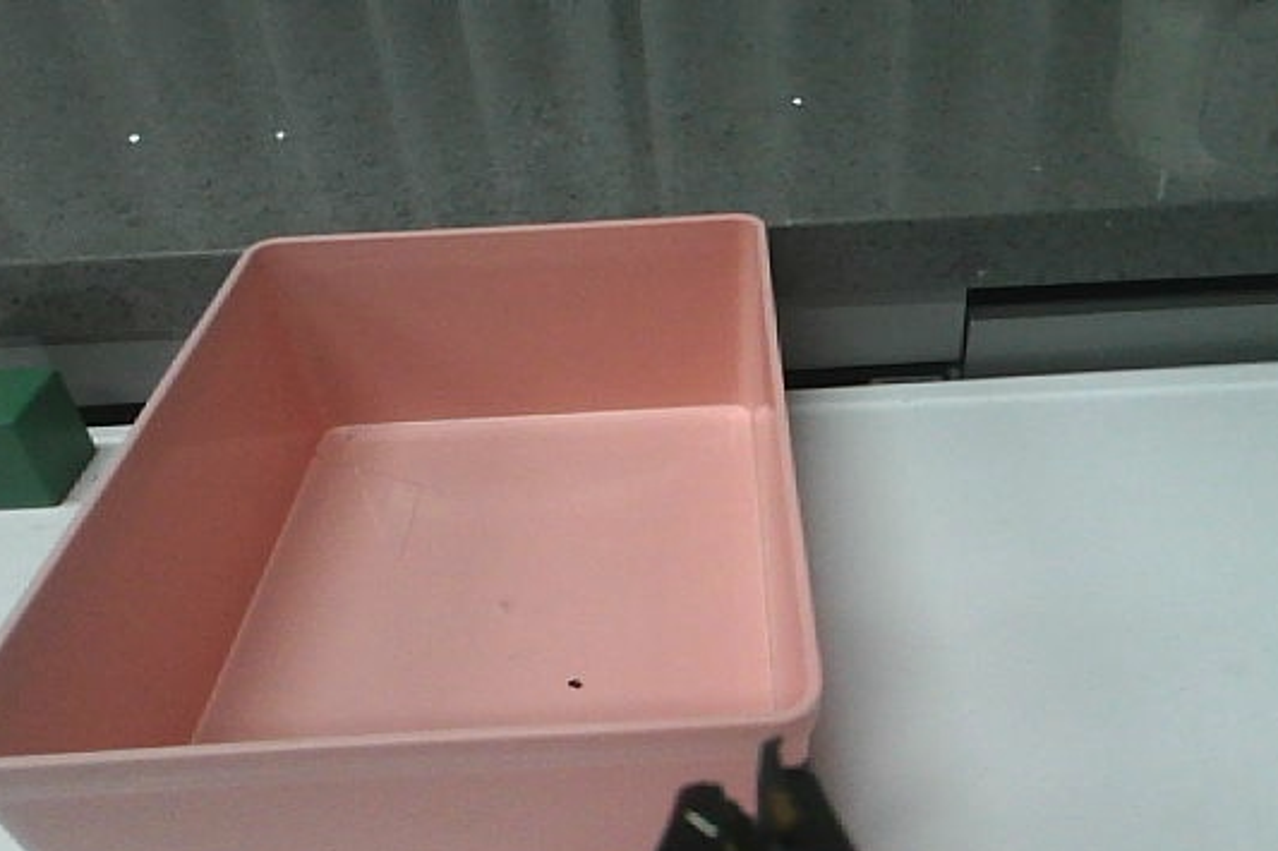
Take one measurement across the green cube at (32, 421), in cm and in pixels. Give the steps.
Actual span ≈ 6.4 cm
Edge pixels: (32, 370), (32, 504)
Span in the image = 504 − 370 = 134 px
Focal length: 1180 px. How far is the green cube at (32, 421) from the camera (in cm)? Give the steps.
Distance from the camera = focal length × actual span ÷ span in the image = 1180 × 6.4 ÷ 134 = 56.4 cm
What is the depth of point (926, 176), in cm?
59.8
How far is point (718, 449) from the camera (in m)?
0.573
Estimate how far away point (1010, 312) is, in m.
0.610
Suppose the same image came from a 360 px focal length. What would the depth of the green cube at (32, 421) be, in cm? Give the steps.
Distance from the camera = focal length × actual span ÷ span in the image = 360 × 6.4 ÷ 134 = 17.2 cm
